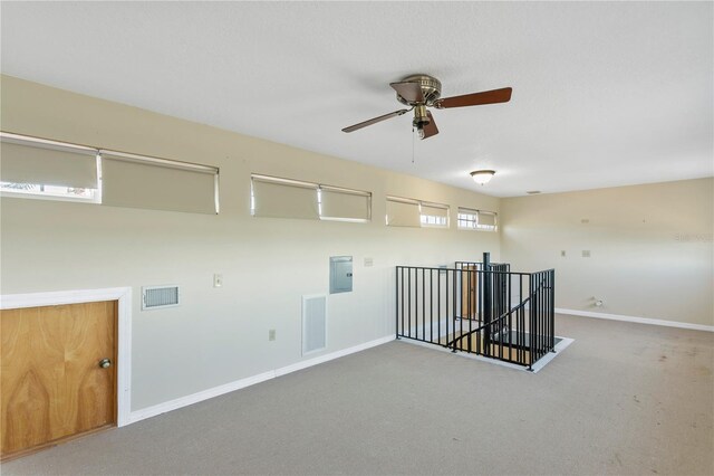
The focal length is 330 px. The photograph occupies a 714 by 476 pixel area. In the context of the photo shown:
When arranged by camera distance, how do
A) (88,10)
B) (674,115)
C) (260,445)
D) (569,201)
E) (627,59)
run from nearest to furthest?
(88,10) < (627,59) < (260,445) < (674,115) < (569,201)

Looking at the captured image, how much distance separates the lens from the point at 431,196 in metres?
6.00

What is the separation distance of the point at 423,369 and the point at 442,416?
105 cm

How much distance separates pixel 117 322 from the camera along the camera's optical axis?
8.87 feet

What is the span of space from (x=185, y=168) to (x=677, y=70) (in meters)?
3.85

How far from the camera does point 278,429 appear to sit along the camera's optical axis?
8.65ft

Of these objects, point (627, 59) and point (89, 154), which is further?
point (89, 154)

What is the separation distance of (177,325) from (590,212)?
752 cm

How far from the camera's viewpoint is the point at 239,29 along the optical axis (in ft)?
5.91

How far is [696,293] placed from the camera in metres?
5.66

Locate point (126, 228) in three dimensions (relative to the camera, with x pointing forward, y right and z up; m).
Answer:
(2.74, -1.91, 0.08)

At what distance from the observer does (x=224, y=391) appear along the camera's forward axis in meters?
3.27

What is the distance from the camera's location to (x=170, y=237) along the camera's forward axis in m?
2.97

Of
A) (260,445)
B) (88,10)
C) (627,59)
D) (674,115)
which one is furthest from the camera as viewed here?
(674,115)

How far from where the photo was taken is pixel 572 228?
22.9 feet

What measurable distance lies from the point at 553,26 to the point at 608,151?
3.03 metres

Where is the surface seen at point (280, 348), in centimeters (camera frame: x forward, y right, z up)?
(372, -86, -123)

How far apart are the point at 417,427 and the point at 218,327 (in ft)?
6.70

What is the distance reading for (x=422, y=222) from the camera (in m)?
5.82

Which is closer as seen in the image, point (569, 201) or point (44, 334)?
point (44, 334)

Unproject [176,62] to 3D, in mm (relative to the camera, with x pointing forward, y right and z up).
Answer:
(2109, -1147, 1119)

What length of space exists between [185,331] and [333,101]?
2421 mm
